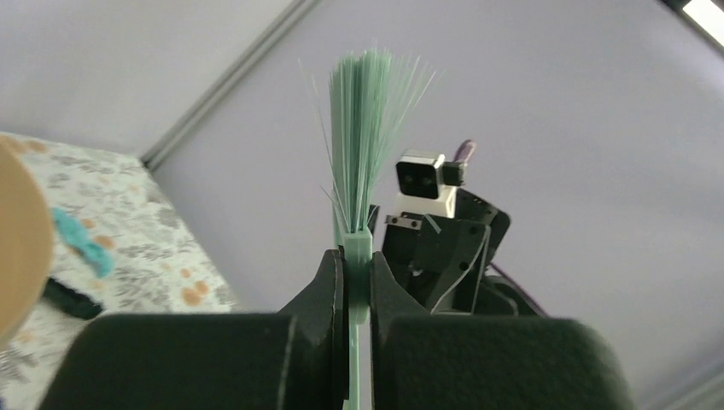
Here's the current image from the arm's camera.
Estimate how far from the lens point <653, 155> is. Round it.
about 0.63 metres

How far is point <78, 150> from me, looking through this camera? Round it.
about 0.66 metres

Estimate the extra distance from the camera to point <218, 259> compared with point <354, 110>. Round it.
about 0.66 metres

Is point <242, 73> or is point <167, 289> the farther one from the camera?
point <242, 73>

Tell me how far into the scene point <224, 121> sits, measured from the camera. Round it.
about 0.82 metres

